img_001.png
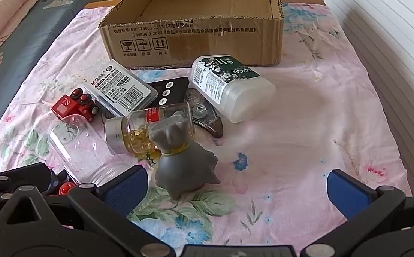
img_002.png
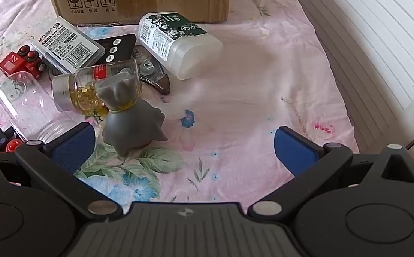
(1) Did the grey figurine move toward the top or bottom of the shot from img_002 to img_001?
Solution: Bottom.
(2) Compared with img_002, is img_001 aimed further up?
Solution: Yes.
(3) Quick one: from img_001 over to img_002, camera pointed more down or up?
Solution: Down.
